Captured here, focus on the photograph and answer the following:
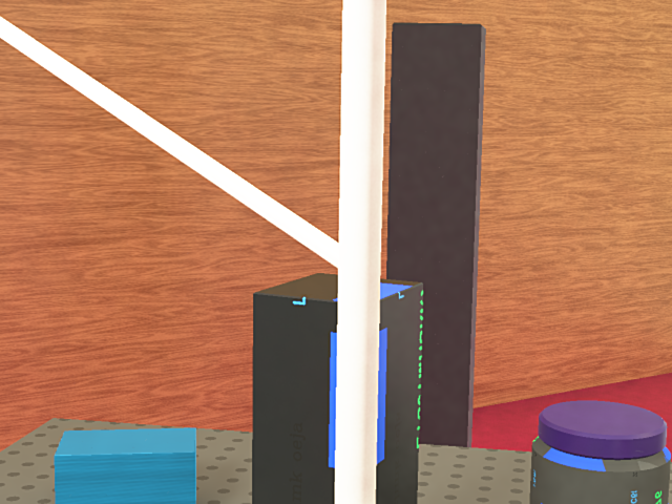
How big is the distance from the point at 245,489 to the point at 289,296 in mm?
318

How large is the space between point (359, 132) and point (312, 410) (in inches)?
14.22

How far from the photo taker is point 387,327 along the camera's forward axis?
0.61 meters

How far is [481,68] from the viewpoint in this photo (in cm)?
238.5

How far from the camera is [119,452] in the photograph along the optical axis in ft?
2.61

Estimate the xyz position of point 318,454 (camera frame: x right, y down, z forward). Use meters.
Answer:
(-0.009, 0.110, 0.610)

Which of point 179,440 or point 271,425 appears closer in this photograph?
point 271,425

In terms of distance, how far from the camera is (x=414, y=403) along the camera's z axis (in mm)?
657

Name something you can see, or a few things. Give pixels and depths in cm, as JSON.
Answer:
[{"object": "block", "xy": [126, 466], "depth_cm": 79.4}, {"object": "jar", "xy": [600, 455], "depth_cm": 64.0}]

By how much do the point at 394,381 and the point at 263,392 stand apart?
7.3 cm

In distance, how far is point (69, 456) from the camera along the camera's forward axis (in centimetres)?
78.8

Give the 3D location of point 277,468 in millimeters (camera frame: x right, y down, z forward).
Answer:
(-32, 120, 623)

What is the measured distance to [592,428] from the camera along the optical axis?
2.133ft

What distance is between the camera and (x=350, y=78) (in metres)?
0.27

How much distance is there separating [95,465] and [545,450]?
1.052 feet

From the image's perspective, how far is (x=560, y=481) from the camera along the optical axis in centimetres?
65.1
